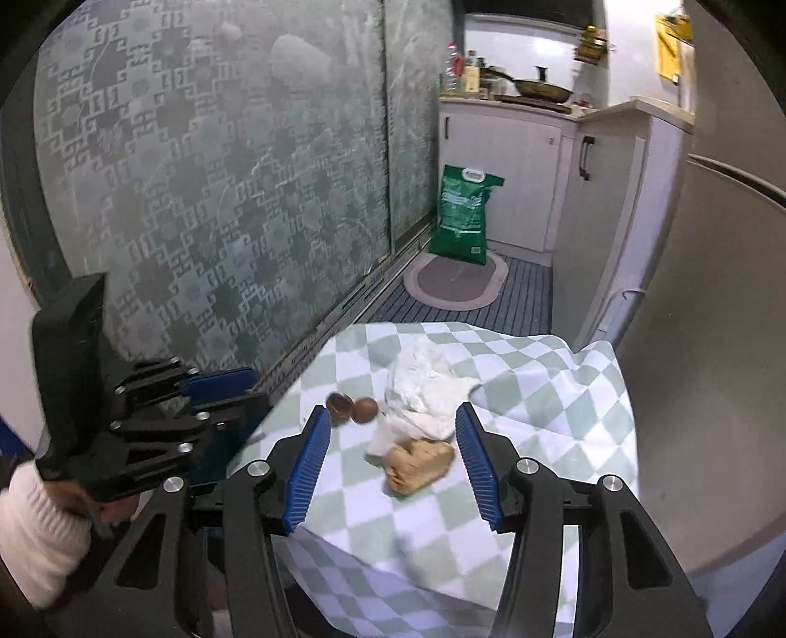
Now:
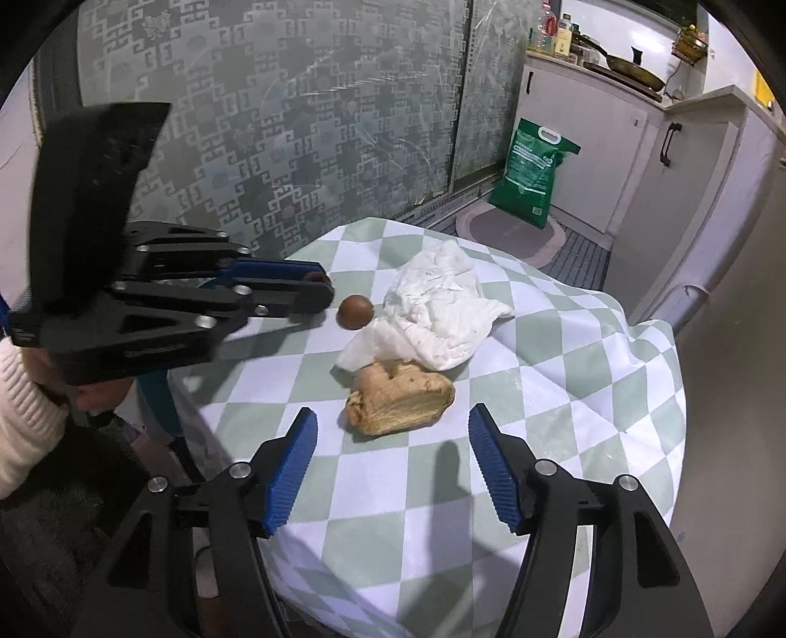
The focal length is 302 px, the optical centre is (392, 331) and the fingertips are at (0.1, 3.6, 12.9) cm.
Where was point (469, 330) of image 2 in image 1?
[453, 405]
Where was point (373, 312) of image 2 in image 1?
[378, 407]
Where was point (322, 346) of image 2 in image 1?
[351, 442]
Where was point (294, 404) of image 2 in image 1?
[348, 487]
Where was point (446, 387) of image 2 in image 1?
[449, 449]
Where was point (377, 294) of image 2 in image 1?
[377, 393]
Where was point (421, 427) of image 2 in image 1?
[439, 479]
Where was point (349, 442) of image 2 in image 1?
[396, 502]
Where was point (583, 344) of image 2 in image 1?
[537, 388]
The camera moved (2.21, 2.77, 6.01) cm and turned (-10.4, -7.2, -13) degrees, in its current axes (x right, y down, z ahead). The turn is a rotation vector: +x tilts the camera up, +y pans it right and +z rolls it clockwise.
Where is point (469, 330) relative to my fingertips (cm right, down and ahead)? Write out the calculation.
In image 1: (453, 405)
Lens distortion: too large to triangulate
Depth ≈ 14.9 cm
Right of the camera = (x - centre x) × depth / focal length = (469 - 392) × 14.9 / 302 = 3.8 cm
Down from the camera = (y - centre y) × depth / focal length = (330 - 331) × 14.9 / 302 = 0.0 cm
From the fingertips = (right, down, depth) - fingertips = (3.8, 0.0, 14.9) - (0.1, 3.6, 12.9) = (3.7, -3.6, 2.0) cm
Would closing now pinch that exact spot? no
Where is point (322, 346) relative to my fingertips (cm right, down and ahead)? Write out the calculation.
In image 1: (351, 442)
Lens distortion: small
Corrected for the turn = (351, 442) rotated by (10.4, 7.2, 13) degrees = (373, 375)
Parallax in x = 373 - 322 = 51 px
Pixels from centre = 373 - 392 = -19 px
Depth = (focal length × move right - pixels from centre × move ahead) / parallax = (302 × 2.21 - (-19) × 6.01) / 51 = (667.42 - (-114.19)) / 51 = 781.61 / 51 = 15.3 cm
Right of the camera = (x - centre x) × depth / focal length = (322 - 392) × 15.3 / 302 = -3.5 cm
Down from the camera = (y - centre y) × depth / focal length = (346 - 331) × 15.3 / 302 = 0.8 cm
From the fingertips = (right, down, depth) - fingertips = (-3.5, 0.8, 15.3) - (0.1, 3.6, 12.9) = (-3.6, -2.8, 2.4) cm
Would closing now pinch that exact spot? no
